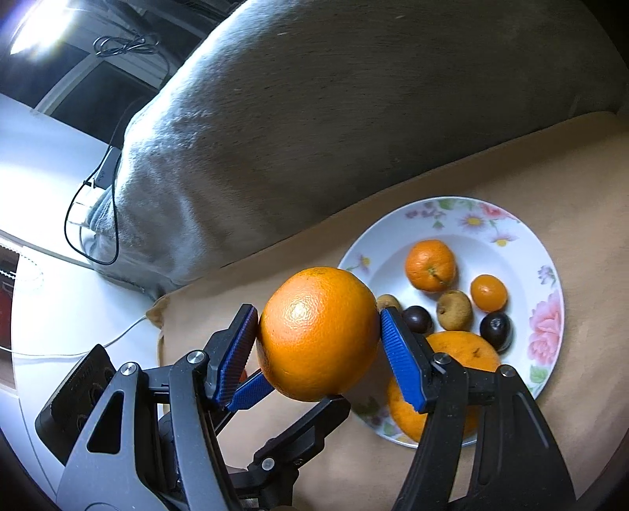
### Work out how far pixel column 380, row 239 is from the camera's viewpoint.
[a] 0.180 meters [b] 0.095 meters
[a] 0.180 meters

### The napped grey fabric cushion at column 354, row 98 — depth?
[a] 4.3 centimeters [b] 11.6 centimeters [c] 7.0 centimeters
[b] 11.6 centimeters

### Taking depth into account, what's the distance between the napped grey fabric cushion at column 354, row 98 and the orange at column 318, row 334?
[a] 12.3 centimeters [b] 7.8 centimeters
[a] 12.3 centimeters

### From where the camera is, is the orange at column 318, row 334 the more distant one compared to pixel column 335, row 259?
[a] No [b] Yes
[a] No

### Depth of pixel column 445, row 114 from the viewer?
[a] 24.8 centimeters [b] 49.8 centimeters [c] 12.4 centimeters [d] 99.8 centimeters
[c] 12.4 centimeters

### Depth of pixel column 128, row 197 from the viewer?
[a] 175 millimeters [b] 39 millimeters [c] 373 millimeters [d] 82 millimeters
[a] 175 millimeters

